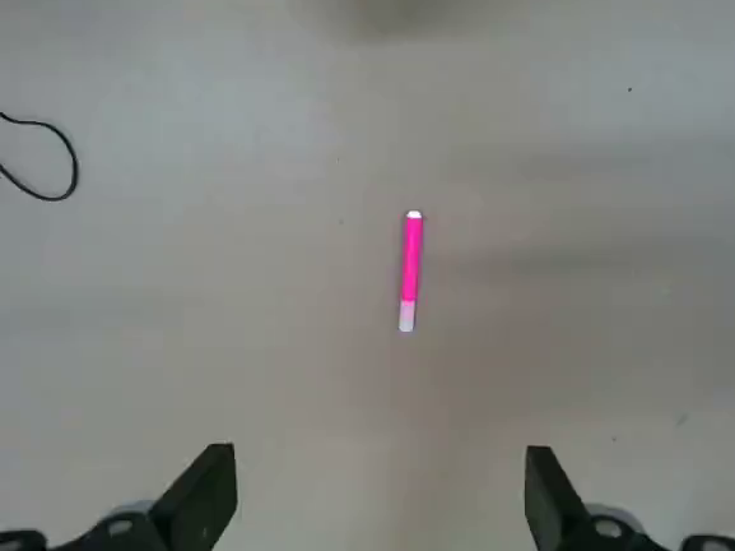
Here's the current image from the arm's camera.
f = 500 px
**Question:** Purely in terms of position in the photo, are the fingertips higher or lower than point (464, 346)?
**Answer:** lower

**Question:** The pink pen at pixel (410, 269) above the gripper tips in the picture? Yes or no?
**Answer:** yes

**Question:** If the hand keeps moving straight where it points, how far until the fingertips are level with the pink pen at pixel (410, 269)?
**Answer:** around 38.3 cm

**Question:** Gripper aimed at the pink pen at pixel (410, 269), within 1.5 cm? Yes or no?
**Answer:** no

